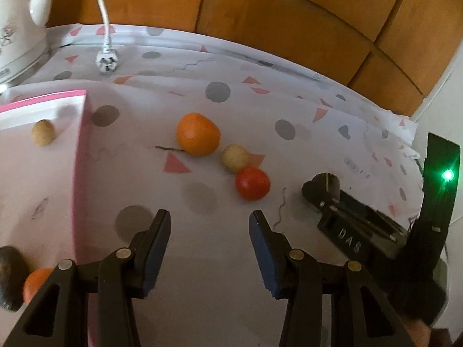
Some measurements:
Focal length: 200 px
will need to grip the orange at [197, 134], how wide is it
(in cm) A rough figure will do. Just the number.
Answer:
4
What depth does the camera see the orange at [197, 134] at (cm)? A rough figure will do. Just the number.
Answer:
17
